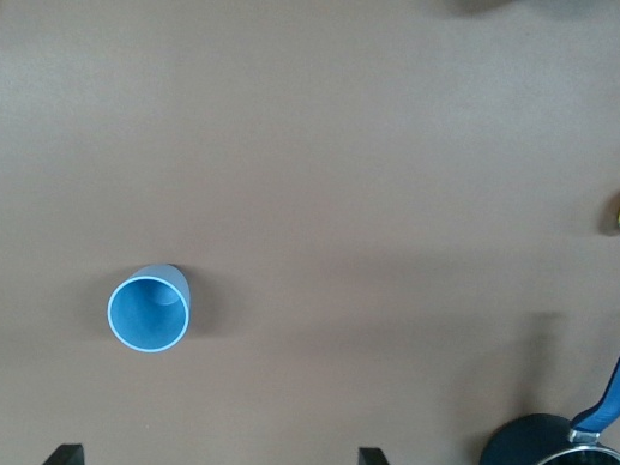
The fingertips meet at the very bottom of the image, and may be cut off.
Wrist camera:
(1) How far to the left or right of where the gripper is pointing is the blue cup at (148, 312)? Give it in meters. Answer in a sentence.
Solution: To line the gripper up with the blue cup at (148, 312), it needs to move 0.108 m left.
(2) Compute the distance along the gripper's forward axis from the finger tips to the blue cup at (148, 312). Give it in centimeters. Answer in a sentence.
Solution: Counting only the direction the gripper points, the blue cup at (148, 312) is ahead of the jaw tips by 36.7 cm.
